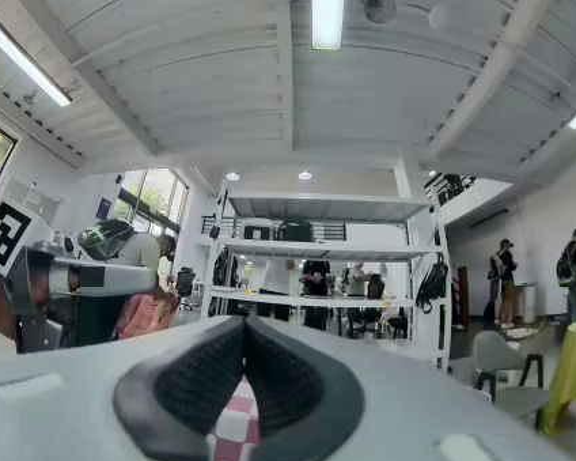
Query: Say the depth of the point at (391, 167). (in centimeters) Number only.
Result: 270.7
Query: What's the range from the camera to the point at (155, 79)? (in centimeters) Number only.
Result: 152.5
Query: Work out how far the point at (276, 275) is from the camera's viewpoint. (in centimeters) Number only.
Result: 244.0
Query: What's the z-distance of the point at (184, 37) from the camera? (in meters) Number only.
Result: 1.174
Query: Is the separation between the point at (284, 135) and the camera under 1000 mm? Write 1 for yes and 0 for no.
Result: 0
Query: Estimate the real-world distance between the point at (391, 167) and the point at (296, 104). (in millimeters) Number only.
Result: 1569
